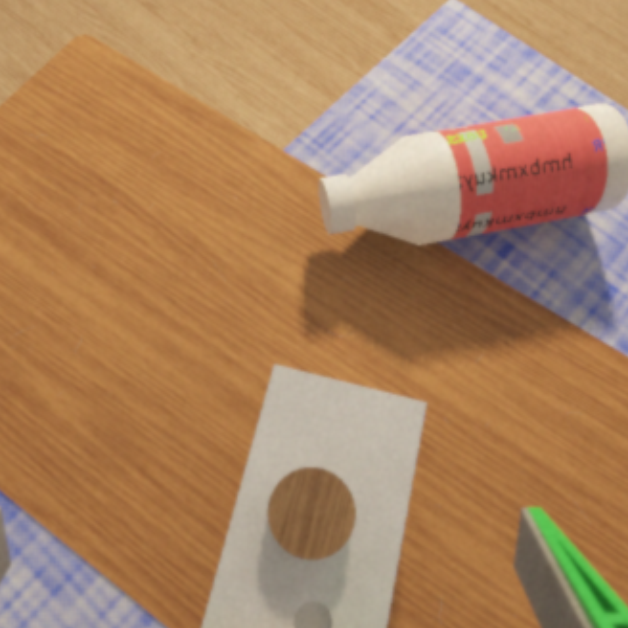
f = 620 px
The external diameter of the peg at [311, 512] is 3.4 cm.
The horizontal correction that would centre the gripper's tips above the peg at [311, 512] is 1.9 cm.
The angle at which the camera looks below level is 69°.
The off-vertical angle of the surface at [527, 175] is 57°.
